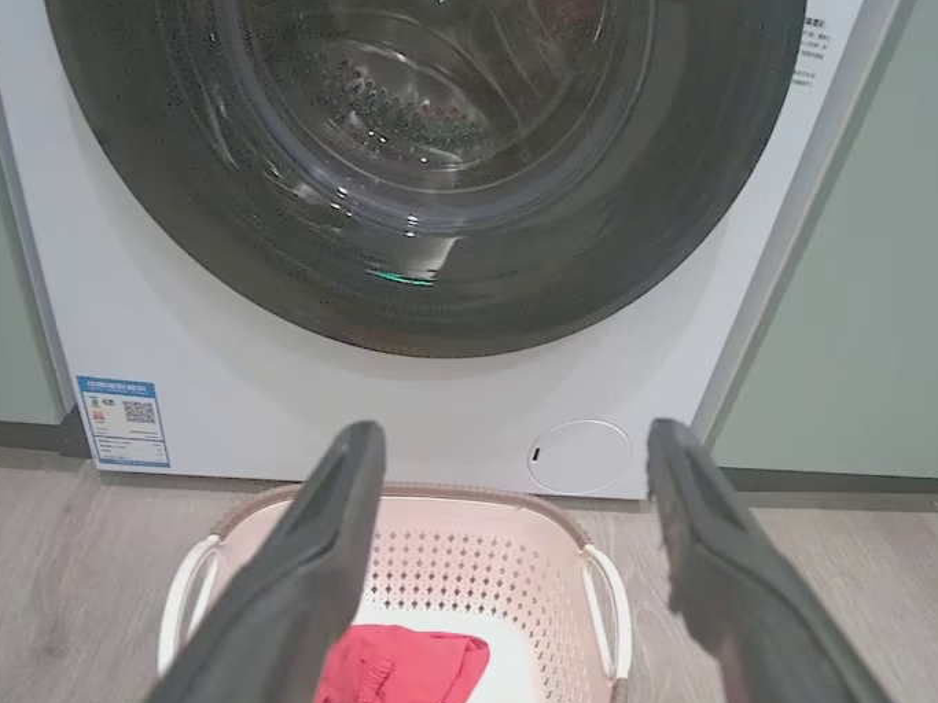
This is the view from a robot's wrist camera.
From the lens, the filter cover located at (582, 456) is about 28.3 inches away.
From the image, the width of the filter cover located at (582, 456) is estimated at 4.2 inches.
